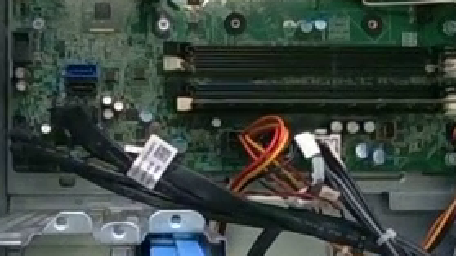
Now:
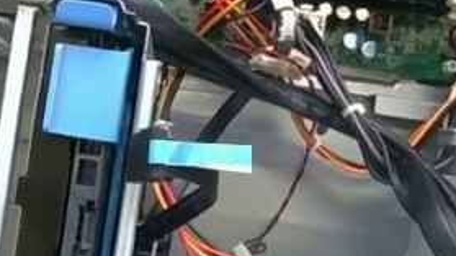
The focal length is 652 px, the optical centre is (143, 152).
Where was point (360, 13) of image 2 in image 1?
[367, 126]
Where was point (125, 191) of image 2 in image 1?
out of view
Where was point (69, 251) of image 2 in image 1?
out of view
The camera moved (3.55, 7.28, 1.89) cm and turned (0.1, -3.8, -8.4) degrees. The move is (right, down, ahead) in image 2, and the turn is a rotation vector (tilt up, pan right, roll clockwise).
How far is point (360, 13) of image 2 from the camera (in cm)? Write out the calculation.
Match in image 1: (367, 126)
Lens distortion: small
Corrected for the turn = (367, 126) rotated by (-0.1, 3.8, 8.4) degrees = (418, 164)
Disparity in y = 164 - 13 = 151 px
Pixels from centre = 164 - 152 = 12 px
Depth = (focal length * move down - pixels from centre * move ahead) / disparity = (652 * 7.28 - 12 * 1.89) / 151 = (4746.56 - 22.68) / 151 = 4723.88 / 151 = 31.3 cm
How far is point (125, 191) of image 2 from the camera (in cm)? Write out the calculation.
Match in image 1: out of view, so can't triangulate
Depth by eye ≈ 19.5 cm
